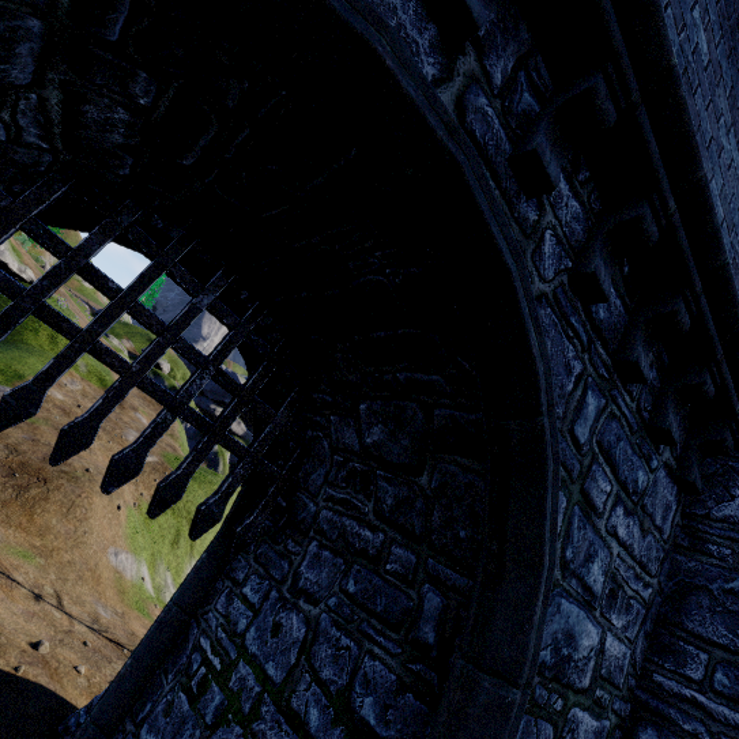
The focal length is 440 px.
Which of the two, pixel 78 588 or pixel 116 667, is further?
pixel 78 588

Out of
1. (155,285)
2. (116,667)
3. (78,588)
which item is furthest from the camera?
(155,285)

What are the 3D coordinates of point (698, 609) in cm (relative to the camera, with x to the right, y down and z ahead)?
(336, 244, 436)

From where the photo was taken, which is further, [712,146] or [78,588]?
[78,588]

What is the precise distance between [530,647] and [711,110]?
4.42 meters

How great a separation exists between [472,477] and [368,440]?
51.5 inches

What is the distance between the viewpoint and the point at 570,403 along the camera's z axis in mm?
3331

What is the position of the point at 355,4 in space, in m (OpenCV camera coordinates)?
(-0.05, -1.47, 1.76)

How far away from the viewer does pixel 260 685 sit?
13.3 feet

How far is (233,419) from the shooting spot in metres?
4.76

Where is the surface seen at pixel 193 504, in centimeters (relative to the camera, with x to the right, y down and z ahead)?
(-1066, 822, 2677)

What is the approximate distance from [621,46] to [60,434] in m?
5.14

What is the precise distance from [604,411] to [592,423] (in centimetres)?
23

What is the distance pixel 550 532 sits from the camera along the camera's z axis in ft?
9.13

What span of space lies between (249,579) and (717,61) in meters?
6.89

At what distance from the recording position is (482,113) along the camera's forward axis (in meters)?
2.60

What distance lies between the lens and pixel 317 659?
12.6 ft

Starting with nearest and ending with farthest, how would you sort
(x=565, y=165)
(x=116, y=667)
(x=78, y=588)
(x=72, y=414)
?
(x=565, y=165) < (x=116, y=667) < (x=78, y=588) < (x=72, y=414)

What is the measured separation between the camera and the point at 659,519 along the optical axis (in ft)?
14.7

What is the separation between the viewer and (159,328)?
4.30m

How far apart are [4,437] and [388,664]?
20.6 m

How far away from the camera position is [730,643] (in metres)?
4.06

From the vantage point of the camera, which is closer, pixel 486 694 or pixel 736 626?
pixel 486 694
